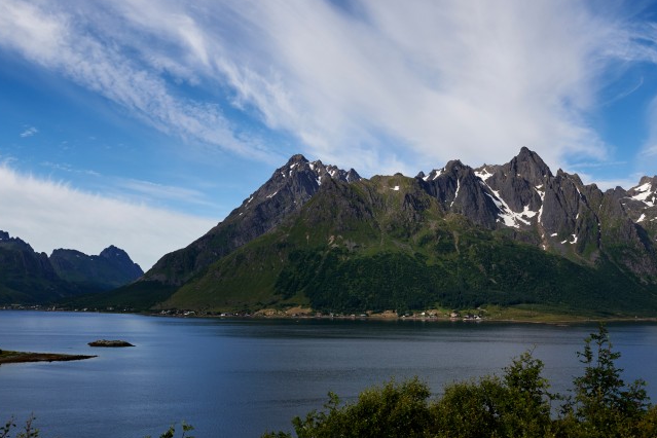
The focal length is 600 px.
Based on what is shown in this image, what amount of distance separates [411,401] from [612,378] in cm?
2617

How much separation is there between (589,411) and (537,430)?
12183 mm

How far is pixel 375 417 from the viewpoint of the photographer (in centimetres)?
5820

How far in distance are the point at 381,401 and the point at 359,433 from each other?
14.8 ft

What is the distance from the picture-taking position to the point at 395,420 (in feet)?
195

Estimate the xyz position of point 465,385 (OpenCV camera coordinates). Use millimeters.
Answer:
(16110, 19636, 71607)

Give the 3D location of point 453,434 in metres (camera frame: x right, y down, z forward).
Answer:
(12.16, 20.96, 58.95)

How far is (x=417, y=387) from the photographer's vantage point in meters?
67.5

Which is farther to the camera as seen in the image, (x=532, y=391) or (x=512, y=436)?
(x=532, y=391)

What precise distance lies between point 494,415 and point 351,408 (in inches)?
669

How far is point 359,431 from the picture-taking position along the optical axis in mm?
57725

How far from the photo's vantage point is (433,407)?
2654 inches

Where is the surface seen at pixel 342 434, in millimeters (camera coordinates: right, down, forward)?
(1354, 20598, 57581)

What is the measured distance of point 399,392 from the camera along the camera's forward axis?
65.6 meters

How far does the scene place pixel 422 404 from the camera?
211 feet

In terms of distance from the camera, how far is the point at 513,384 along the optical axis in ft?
222

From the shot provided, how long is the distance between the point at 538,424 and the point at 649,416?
43.7 feet

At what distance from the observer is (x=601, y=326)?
76.7 meters

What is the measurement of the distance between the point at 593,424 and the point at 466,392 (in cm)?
1414
